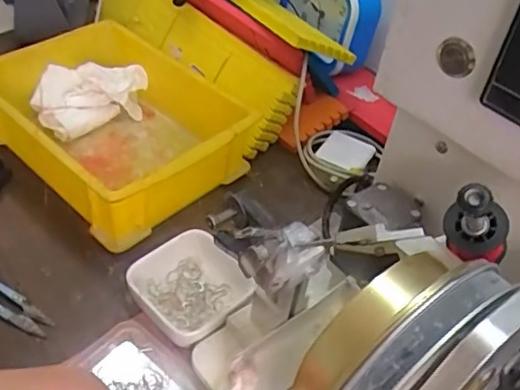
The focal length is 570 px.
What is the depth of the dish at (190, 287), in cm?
45.2
